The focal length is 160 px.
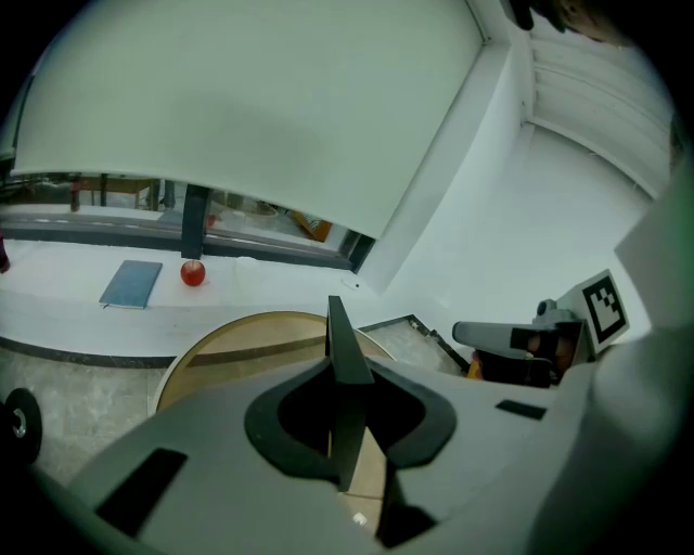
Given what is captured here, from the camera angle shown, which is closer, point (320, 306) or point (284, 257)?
point (320, 306)

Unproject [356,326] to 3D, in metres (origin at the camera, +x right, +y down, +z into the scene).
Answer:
(0.067, 0.325, 1.054)

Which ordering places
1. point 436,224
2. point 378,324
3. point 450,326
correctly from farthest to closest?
point 450,326 → point 378,324 → point 436,224

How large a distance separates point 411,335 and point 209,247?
5.566 ft

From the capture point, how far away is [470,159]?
0.642 metres

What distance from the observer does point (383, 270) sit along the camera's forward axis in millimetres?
956

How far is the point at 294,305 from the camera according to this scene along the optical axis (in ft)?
1.940

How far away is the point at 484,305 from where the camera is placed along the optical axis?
51.34 inches

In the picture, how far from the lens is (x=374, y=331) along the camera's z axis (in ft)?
4.360

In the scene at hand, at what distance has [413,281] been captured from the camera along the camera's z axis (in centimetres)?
112.6

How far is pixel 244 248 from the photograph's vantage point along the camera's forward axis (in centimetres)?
64.5

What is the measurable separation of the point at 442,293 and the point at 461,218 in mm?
856

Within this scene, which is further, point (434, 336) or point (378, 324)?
point (434, 336)

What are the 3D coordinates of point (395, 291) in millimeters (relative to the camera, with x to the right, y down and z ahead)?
(319, 88, 1039)

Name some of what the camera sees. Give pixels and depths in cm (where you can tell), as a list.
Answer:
- blue book (130, 284)
- table (232, 339): 33.0 cm
- red apple (193, 273): 38.8 cm

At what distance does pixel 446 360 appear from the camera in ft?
4.584

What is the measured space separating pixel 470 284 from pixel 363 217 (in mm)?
1345

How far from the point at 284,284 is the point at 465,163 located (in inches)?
42.51
